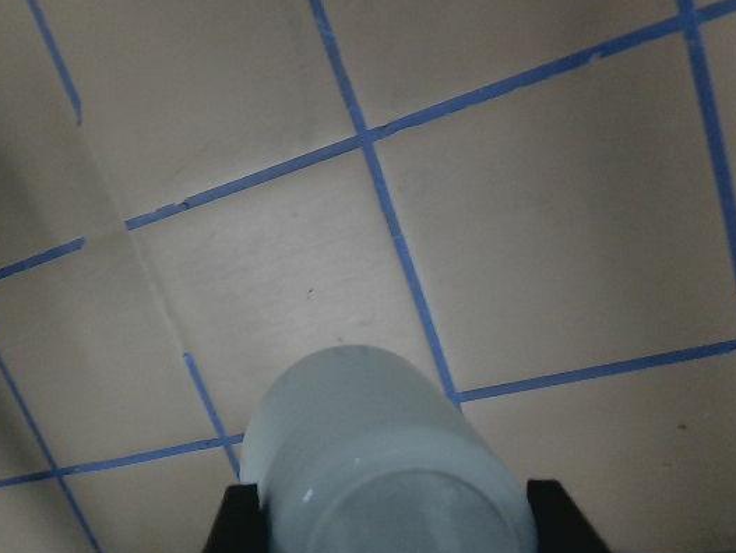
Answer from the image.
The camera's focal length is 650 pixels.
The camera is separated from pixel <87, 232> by 62 cm.
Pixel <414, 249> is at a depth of 55 cm.
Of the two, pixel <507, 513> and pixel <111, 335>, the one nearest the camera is pixel <507, 513>.
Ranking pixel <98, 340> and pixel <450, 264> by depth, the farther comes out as pixel <98, 340>.
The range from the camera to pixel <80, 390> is 70 cm.
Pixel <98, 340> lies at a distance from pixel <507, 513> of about 62 cm.
